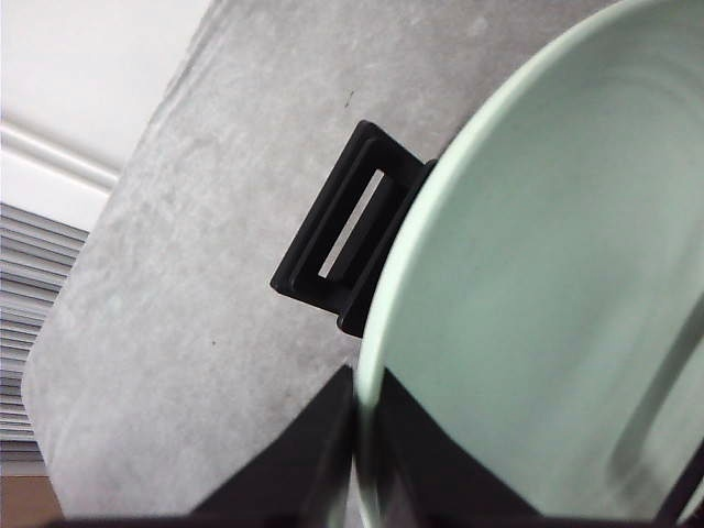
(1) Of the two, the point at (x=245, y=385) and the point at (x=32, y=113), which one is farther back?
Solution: the point at (x=32, y=113)
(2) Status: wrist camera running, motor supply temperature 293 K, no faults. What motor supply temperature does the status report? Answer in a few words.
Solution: 293 K
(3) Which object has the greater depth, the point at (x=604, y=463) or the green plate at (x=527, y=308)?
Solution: the point at (x=604, y=463)
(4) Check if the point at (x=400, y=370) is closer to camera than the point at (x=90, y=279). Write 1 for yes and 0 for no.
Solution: 1
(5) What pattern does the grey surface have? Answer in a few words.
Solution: Mottled, like stone or concrete
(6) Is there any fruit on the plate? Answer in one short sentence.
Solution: No, there is no fruit on the plate.
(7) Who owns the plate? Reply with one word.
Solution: Unknown
